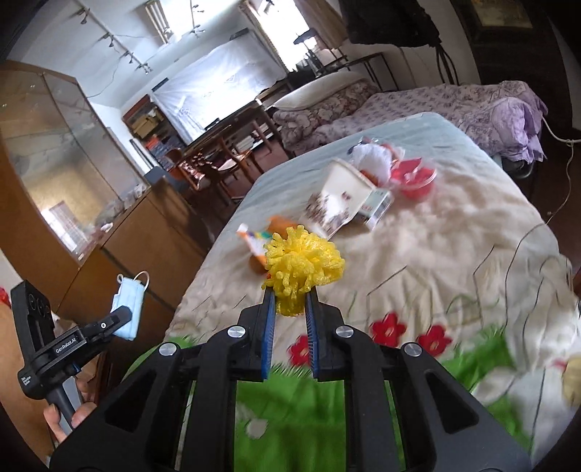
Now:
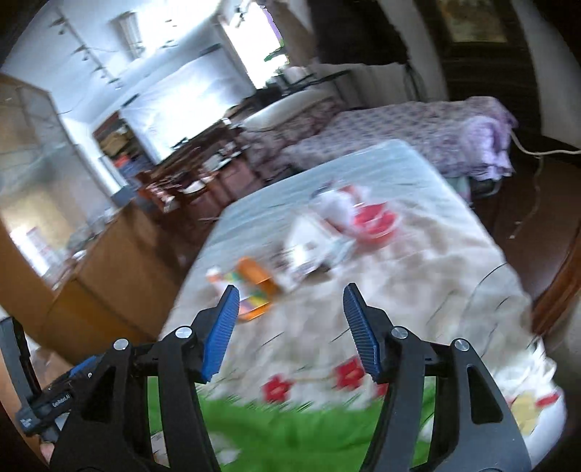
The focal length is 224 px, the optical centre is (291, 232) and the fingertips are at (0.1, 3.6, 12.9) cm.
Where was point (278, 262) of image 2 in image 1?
[313, 211]
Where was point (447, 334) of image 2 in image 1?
[492, 288]
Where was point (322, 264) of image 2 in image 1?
[359, 214]
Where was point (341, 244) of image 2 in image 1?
[379, 195]
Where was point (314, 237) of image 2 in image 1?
[351, 187]
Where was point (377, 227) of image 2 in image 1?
[415, 180]
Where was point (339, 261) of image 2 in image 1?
[377, 213]
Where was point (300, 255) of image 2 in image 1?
[336, 205]
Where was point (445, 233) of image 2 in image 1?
[483, 190]
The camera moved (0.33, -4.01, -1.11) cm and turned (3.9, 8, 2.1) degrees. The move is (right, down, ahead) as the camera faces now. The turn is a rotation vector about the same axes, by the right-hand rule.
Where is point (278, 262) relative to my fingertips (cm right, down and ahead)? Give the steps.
Same point in image 1: (313, 211)
Lens distortion: small
With the camera's turn undone = (313, 211) rotated by (-3.9, -8, -2.1) degrees = (281, 226)
Disparity in y = 226 − 262 = -36 px
Pixels from centre = 226 − 232 = -6 px
Depth = (focal length × move down − pixels from centre × move ahead) ÷ disparity = (224 × (-4.01) − (-6) × (-1.11)) ÷ (-36) = (-898.24 − 6.66) ÷ (-36) = -904.9 ÷ (-36) = 25.1 cm
Right of the camera = (x − centre x) × depth ÷ focal length = (278 − 291) × 25.1 ÷ 224 = -1.5 cm
Down from the camera = (y − centre y) × depth ÷ focal length = (262 − 232) × 25.1 ÷ 224 = 3.4 cm
Offset = (right, down, depth) − fingertips = (-1.5, 3.4, 25.1) − (0.1, 3.6, 12.9) = (-1.6, -0.2, 12.2) cm
Is that point where the fingertips would close? no
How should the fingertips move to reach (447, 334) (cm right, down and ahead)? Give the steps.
Same point in image 1: (492, 288)
Lens distortion: too large to triangulate
Depth ≈ 13.6 cm
Right of the camera ≈ 12.8 cm
Down from the camera ≈ 8.4 cm
Offset = (right, down, depth) − fingertips = (12.8, 8.4, 13.6) − (0.1, 3.6, 12.9) = (12.7, 4.8, 0.7) cm
Is that point where the fingertips would close? no
